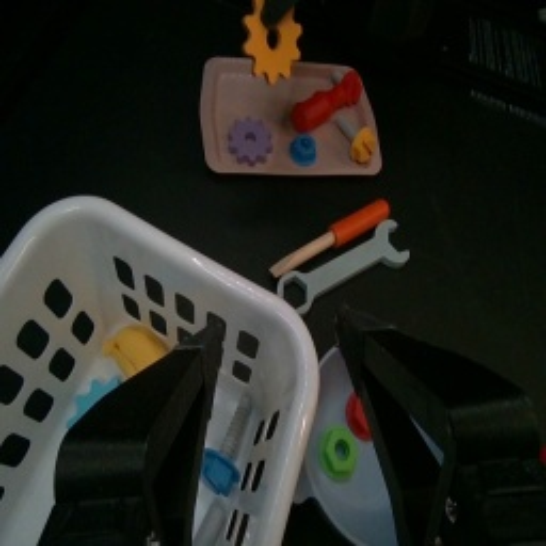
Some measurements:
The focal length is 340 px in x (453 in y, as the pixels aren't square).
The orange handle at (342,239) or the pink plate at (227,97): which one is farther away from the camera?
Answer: The pink plate.
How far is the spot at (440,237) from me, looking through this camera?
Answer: Roughly 359 mm.
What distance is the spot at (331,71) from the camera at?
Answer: Roughly 422 mm.
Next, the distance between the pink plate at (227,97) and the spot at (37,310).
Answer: Roughly 272 mm.
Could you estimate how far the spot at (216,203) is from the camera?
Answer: Roughly 345 mm.
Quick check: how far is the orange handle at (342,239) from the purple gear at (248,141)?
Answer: Roughly 133 mm.
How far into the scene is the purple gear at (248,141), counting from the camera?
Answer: Roughly 368 mm.
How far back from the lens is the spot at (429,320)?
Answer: Roughly 323 mm.
